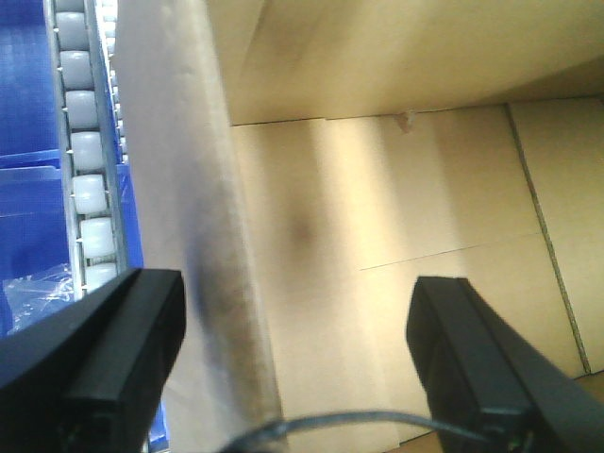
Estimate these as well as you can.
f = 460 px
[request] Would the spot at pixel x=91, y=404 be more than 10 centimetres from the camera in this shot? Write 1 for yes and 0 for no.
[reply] 0
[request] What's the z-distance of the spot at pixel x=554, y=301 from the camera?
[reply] approximately 39.5 centimetres
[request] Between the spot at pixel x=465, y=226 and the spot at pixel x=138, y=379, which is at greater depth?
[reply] the spot at pixel x=465, y=226
